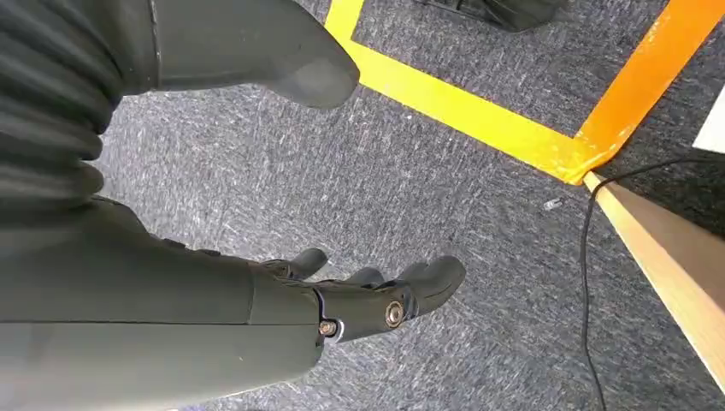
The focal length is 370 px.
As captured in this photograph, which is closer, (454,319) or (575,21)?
(575,21)

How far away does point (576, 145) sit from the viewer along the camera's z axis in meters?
0.579

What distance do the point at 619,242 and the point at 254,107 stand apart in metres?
0.755

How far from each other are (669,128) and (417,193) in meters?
0.394

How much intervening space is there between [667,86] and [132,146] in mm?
1215

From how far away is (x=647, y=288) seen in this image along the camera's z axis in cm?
57.7

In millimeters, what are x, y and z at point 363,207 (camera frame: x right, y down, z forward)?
(2, -1, 771)

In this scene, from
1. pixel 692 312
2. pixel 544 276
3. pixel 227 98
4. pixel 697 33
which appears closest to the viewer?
pixel 692 312

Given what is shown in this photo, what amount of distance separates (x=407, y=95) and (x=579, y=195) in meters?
0.337

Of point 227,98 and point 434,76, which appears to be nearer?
point 434,76

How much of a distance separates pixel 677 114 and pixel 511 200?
25.4 cm

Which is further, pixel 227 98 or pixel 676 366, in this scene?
pixel 227 98

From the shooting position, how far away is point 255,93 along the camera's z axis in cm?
82.6

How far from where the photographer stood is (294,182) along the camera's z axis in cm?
83.4

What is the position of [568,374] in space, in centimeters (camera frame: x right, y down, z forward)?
(37.1, 30.0, 66.1)

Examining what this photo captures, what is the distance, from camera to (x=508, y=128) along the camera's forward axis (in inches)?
24.31

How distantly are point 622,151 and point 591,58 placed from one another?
0.486ft

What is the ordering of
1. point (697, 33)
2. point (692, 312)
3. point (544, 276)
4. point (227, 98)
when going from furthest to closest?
point (227, 98) > point (544, 276) > point (697, 33) > point (692, 312)

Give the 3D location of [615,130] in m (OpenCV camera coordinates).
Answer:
(0.381, -0.117, 0.552)

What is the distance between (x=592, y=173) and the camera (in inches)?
21.21

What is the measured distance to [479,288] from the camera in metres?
0.700

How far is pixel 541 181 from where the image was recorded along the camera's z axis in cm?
61.2

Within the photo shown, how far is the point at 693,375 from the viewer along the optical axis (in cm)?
58.3
